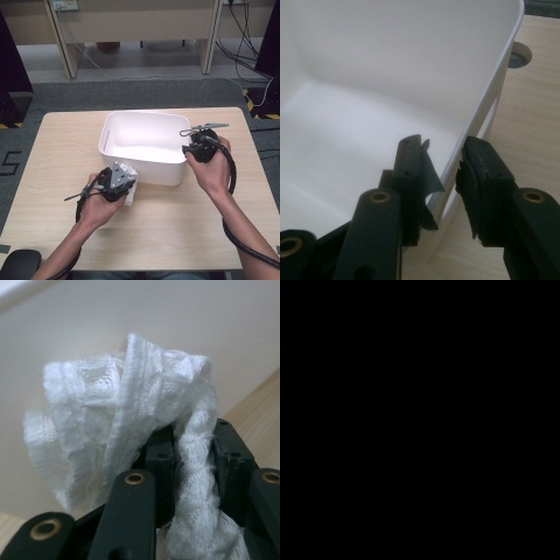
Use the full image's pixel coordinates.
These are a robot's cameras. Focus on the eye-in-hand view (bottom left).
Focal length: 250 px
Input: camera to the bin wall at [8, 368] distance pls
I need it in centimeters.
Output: 7.5 cm
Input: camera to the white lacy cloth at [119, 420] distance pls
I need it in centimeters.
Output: 7.8 cm
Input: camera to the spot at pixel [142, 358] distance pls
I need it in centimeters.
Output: 7.8 cm
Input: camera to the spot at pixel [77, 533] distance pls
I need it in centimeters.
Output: 6.3 cm
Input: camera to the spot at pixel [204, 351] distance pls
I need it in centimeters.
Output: 12.3 cm
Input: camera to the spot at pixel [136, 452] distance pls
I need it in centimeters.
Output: 8.9 cm
